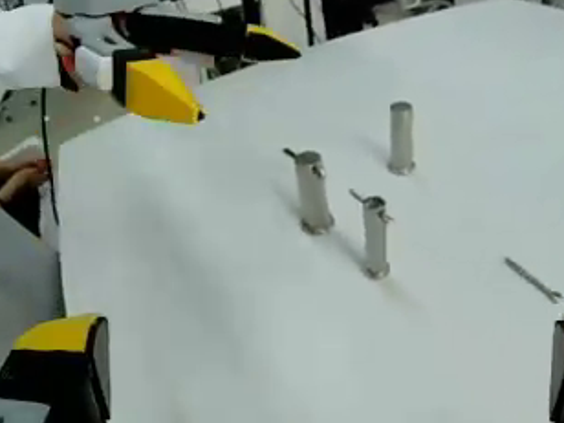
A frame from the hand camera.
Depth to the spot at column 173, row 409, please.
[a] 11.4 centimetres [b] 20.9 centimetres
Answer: [b]
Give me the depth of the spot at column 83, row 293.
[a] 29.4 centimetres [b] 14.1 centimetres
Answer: [a]
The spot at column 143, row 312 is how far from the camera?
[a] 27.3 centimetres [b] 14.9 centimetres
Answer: [a]
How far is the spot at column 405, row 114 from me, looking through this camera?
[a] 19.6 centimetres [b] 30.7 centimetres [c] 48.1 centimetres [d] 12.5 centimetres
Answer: [b]
